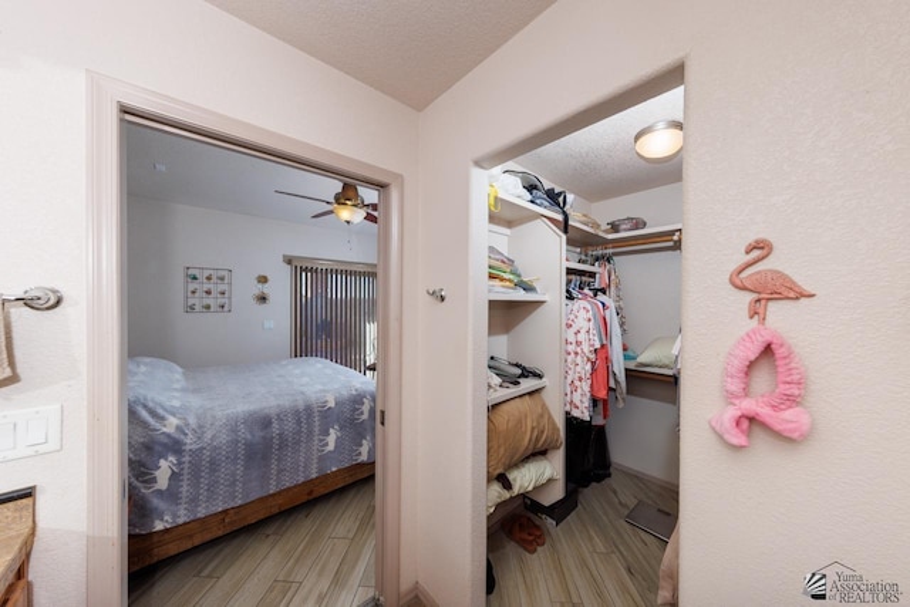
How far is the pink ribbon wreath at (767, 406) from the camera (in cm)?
60.5
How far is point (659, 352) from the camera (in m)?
2.416
